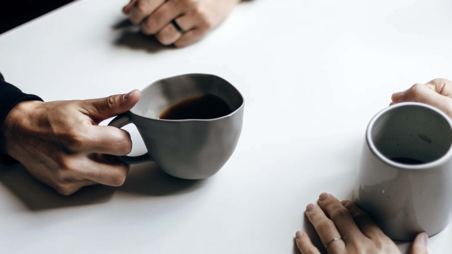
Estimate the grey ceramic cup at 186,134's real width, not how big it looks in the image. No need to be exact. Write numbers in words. Twelve centimetres.
